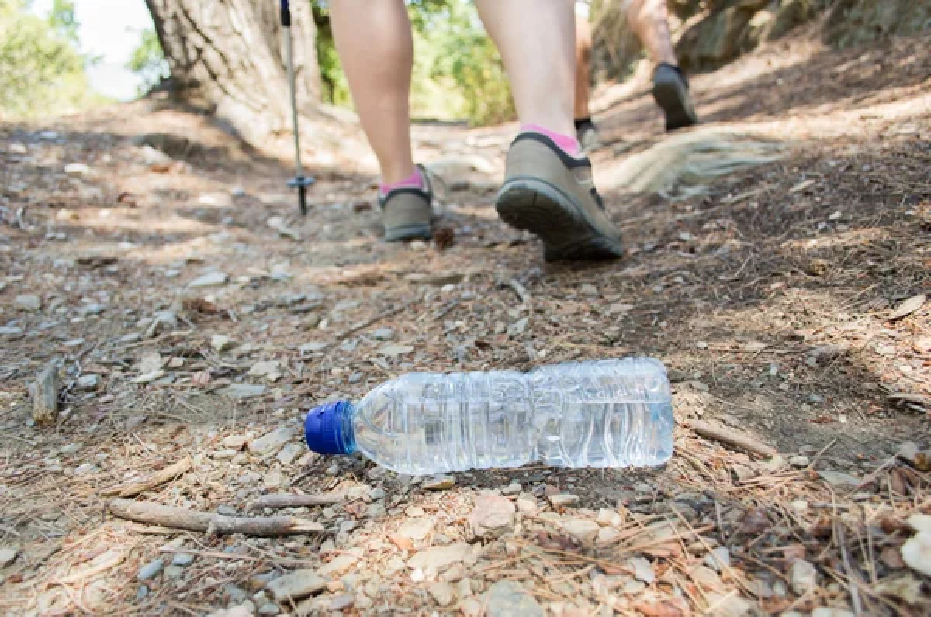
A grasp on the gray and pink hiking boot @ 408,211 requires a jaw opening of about 108mm.
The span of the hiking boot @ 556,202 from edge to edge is 90mm.
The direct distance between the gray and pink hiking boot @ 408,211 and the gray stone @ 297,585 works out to 706mm.
